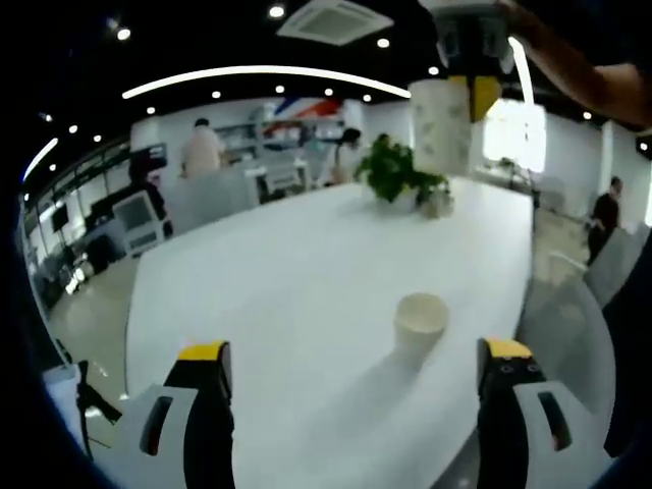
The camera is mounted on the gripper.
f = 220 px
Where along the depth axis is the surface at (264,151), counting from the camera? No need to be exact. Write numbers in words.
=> four hundred fifty centimetres
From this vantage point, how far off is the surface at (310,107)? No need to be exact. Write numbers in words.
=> four hundred eighty-three centimetres
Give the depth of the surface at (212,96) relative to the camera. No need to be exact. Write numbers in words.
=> three hundred eleven centimetres
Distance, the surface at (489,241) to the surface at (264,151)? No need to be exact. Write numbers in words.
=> five hundred fifteen centimetres
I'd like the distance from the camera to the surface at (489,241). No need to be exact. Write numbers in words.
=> sixty-five centimetres
